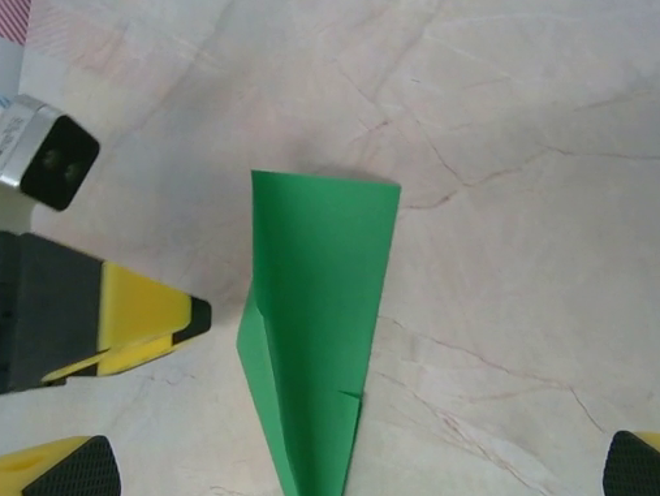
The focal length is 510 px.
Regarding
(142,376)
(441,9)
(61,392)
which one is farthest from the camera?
(61,392)

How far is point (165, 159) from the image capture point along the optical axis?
1.286 ft

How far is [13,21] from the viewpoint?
780 millimetres

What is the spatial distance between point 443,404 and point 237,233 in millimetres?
168

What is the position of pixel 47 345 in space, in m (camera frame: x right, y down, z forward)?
(-0.107, 0.037, 0.197)

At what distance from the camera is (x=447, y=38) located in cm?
22.9

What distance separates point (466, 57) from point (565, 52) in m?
0.043

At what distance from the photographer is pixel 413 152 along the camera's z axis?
23.1 centimetres

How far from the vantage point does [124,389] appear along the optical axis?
378mm

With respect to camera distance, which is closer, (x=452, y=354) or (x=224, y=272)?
(x=452, y=354)

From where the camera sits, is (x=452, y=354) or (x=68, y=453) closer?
(x=68, y=453)

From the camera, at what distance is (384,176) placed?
240mm

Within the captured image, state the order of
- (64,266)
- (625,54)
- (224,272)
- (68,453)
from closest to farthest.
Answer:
(68,453)
(625,54)
(64,266)
(224,272)

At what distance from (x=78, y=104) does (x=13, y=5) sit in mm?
379

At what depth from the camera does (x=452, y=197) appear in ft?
0.699

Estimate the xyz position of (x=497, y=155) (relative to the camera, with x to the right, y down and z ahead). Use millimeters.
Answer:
(67, -37, 201)

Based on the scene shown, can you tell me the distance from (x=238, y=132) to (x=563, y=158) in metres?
0.209

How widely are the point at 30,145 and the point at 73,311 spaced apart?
0.281 feet

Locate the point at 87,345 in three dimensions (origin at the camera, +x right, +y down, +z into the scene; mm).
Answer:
(-93, 38, 198)

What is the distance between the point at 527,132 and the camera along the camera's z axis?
19.4 cm

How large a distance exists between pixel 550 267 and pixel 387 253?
2.83 inches

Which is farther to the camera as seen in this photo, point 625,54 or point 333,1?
point 333,1

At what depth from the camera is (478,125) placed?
21.0 centimetres
